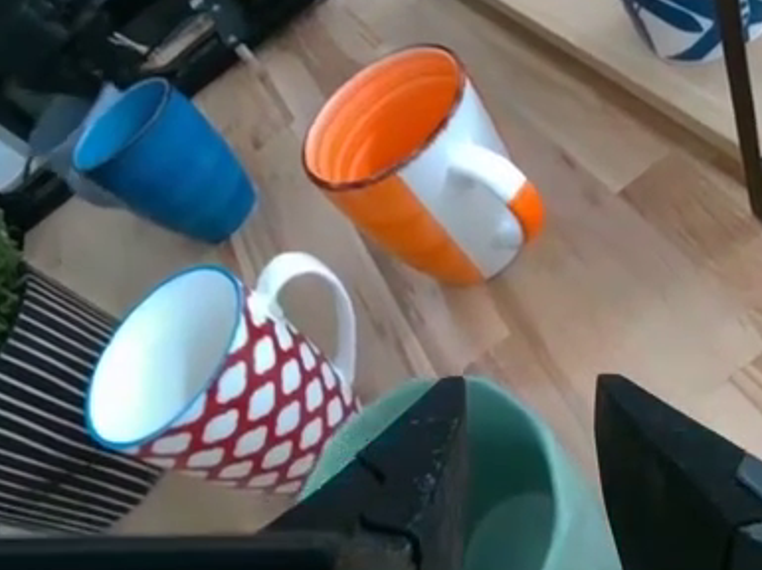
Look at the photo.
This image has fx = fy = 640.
[request] The blue-patterned white mug at x=685, y=34 sits toward which compass direction, east or west, if this photo was taken with the camera level and looking north?
Options: east | west
[reply] east
[request] Leave the rightmost of the two items and take the other. Which one gets taken, the white handle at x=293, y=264 or the pale green matte mug at x=523, y=517?
Options: the white handle | the pale green matte mug
[reply] the white handle
[request] Cropping away the lower part of the picture bit by bit, which of the red-and-white patterned mug at x=218, y=398 or the blue-patterned white mug at x=685, y=34 is the last to remain?
Options: the blue-patterned white mug | the red-and-white patterned mug
[reply] the blue-patterned white mug
[request] Which of the red-and-white patterned mug at x=218, y=398 or the orange mug at x=408, y=163 has the larger y coordinate if y increases downward in the image?
Options: the orange mug | the red-and-white patterned mug
[reply] the red-and-white patterned mug
[request] If the white handle were packed so it is in the same image column as the blue-patterned white mug at x=685, y=34, would that mean pushing it right?
Options: no | yes
[reply] yes
[request] Seen from the reverse side of a transparent slide of this photo, which side of the pale green matte mug at x=523, y=517 is the red-and-white patterned mug at x=218, y=398 on: left or right?
Options: right | left
[reply] right
